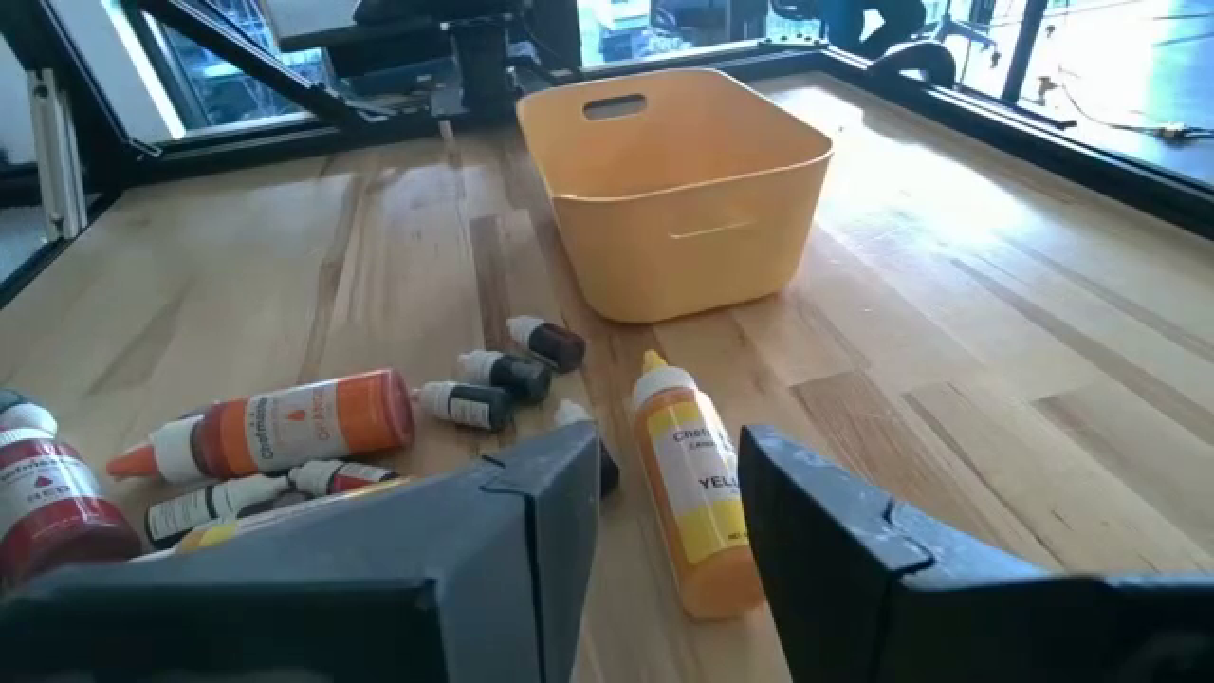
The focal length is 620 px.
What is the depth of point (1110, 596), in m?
0.04
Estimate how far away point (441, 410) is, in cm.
27.1
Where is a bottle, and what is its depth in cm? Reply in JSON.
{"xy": [689, 456], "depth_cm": 20.7}
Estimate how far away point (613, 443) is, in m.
0.26
